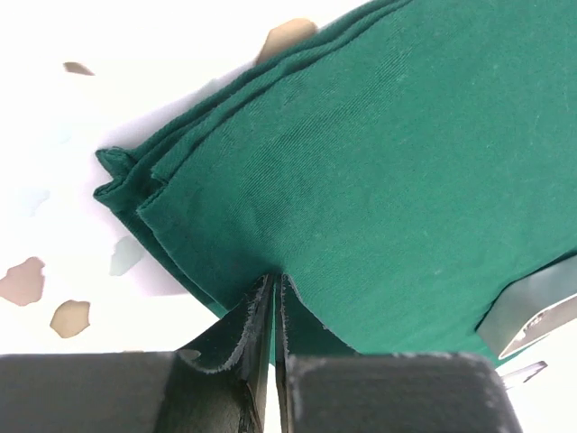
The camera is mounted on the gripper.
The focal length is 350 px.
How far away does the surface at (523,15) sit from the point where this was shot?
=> Approx. 4.4 inches
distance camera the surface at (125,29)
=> Approx. 2.8 inches
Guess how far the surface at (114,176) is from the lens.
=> Approx. 3.6 inches
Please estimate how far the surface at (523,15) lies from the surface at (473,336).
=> Approx. 11.0 inches
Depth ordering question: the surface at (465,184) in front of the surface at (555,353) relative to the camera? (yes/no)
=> Yes
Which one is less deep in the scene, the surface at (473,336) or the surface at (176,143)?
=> The surface at (176,143)
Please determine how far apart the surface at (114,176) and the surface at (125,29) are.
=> Approx. 1.4 inches
